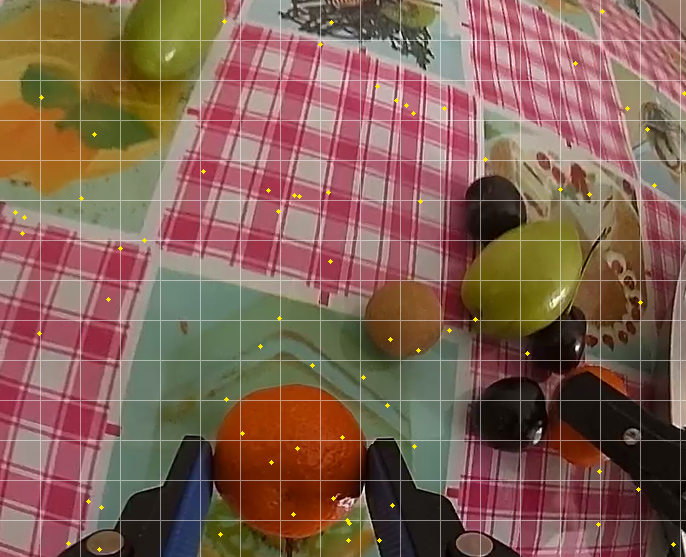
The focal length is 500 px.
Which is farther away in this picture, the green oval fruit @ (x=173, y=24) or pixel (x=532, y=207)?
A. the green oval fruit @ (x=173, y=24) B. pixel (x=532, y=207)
B
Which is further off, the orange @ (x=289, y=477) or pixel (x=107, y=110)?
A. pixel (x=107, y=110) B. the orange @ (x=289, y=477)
A
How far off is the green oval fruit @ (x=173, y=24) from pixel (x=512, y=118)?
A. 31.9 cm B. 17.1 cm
B
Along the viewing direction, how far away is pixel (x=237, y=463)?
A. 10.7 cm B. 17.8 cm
A
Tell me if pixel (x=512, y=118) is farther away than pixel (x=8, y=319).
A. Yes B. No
A
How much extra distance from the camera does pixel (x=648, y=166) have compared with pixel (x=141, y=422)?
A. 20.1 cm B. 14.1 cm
B
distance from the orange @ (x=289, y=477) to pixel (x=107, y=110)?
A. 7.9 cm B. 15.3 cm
B
